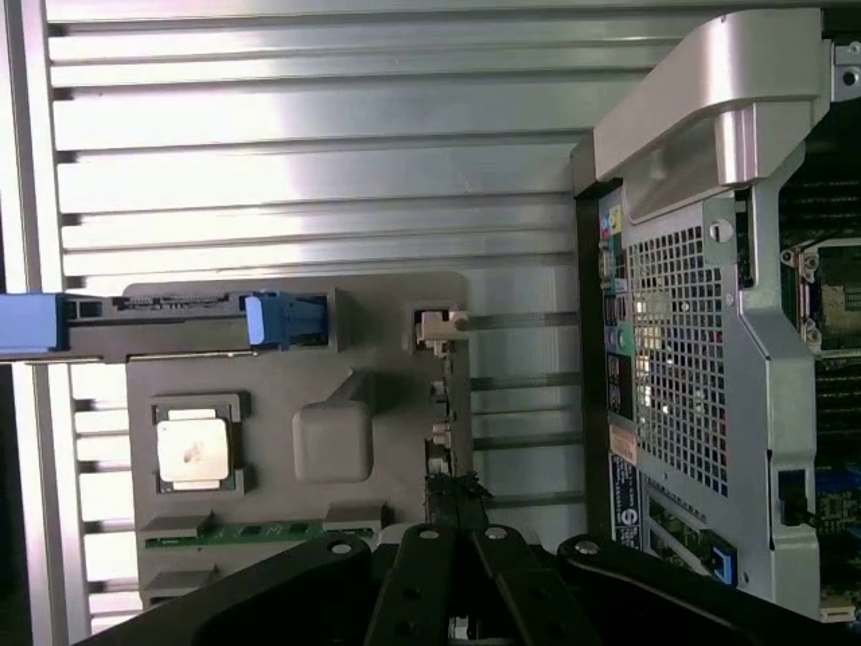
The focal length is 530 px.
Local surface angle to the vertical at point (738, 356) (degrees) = 0 degrees
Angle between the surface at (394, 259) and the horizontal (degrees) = 0 degrees
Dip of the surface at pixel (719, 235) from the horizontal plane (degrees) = 2 degrees
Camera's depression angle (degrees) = 88 degrees
